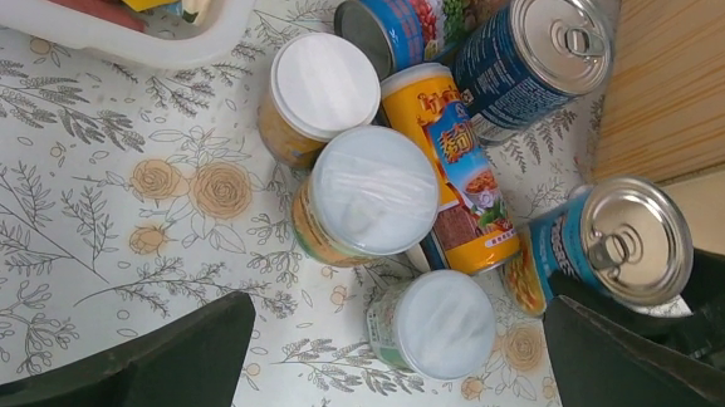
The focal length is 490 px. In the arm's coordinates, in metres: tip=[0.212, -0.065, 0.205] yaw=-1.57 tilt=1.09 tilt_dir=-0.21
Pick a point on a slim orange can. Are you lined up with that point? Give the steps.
Slim orange can: pixel (459, 168)
Going straight down, the gripper lands at: (286, 319)
Offset right in the picture: about 0.098 m
Offset up in the picture: about 0.099 m
Picture right, in the arm's axes = (cos(yaw), sin(yaw)) = (cos(-1.57), sin(-1.57)) = (0.001, -1.000)
Picture up, in the arm's axes = (-sin(yaw), cos(yaw)) = (1.000, 0.001)
Move = offset right * picture right + offset up * picture up = 0.098 * (0.001, -1.000) + 0.099 * (1.000, 0.001) = (0.099, -0.098) m
Goal = tip + move = (0.212, -0.065) + (0.099, -0.098) = (0.311, -0.163) m
Length of the move = sqrt(0.099^2 + (-0.098)^2) = 0.139 m
Lined up (within 0.02 m)? 0.139 >= 0.02, so no
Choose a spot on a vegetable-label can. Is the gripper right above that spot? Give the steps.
Vegetable-label can: pixel (427, 13)
Going straight down, the gripper lands at: (286, 319)
Offset right in the picture: about 0.074 m
Offset up in the picture: about 0.205 m
Picture right, in the arm's axes = (cos(yaw), sin(yaw)) = (cos(-1.57), sin(-1.57)) = (0.001, -1.000)
Picture up, in the arm's axes = (-sin(yaw), cos(yaw)) = (1.000, 0.001)
Move = offset right * picture right + offset up * picture up = 0.074 * (0.001, -1.000) + 0.205 * (1.000, 0.001) = (0.205, -0.074) m
Goal = tip + move = (0.212, -0.065) + (0.205, -0.074) = (0.417, -0.139) m
Length of the move = sqrt(0.205^2 + (-0.074)^2) = 0.218 m
Lined up (within 0.02 m)? 0.218 >= 0.02, so no
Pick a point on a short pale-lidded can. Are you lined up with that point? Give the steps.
Short pale-lidded can: pixel (440, 320)
Going straight down, the gripper lands at: (286, 319)
Offset right in the picture: about 0.081 m
Offset up in the picture: about -0.001 m
Picture right, in the arm's axes = (cos(yaw), sin(yaw)) = (cos(-1.57), sin(-1.57)) = (0.001, -1.000)
Picture up, in the arm's axes = (-sin(yaw), cos(yaw)) = (1.000, 0.001)
Move = offset right * picture right + offset up * picture up = 0.081 * (0.001, -1.000) + (-0.001) * (1.000, 0.001) = (-0.001, -0.081) m
Goal = tip + move = (0.212, -0.065) + (-0.001, -0.081) = (0.211, -0.146) m
Length of the move = sqrt((-0.001)^2 + (-0.081)^2) = 0.081 m
Lined up (within 0.02 m)? 0.081 >= 0.02, so no
